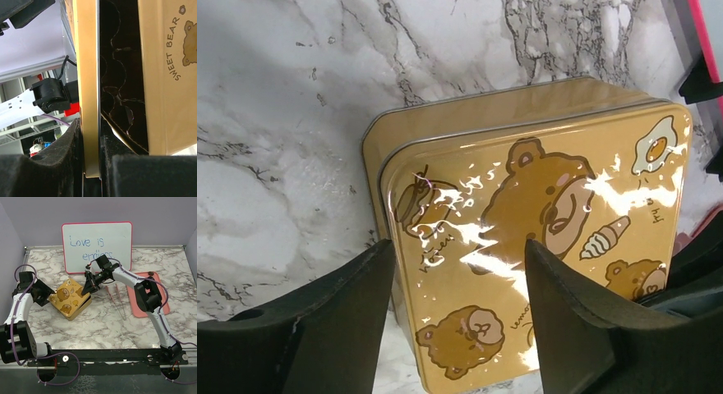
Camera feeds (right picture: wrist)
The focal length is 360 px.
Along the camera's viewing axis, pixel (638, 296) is 24.6 centimetres out.
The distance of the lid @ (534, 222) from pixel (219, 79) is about 16.1 centimetres.
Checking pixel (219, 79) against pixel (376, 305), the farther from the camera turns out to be pixel (219, 79).
